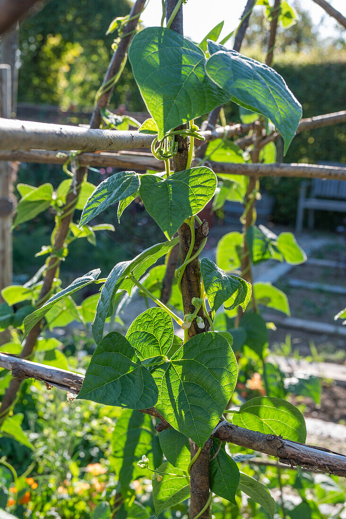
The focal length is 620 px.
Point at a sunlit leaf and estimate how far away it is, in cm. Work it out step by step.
Position in the image: (255, 88)
Endpoints: (208, 48), (297, 124)
Apparent size = √((297 - 208)² + (124 - 48)²) = 117 px
Physical size ≈ 12.6 cm
Depth = focal length × physical size / apparent size = 620 × 12.6 / 117 = 66.8 cm
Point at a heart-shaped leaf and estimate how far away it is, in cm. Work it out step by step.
Position in the image: (172, 78)
Endpoints: (144, 29), (195, 116)
Apparent size = √((195 - 144)² + (116 - 29)²) = 101 px
Physical size ≈ 11.4 cm
Depth = focal length × physical size / apparent size = 620 × 11.4 / 101 = 70.0 cm
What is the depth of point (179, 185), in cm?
76.8
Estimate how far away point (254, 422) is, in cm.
95.8
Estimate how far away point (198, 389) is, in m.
0.807
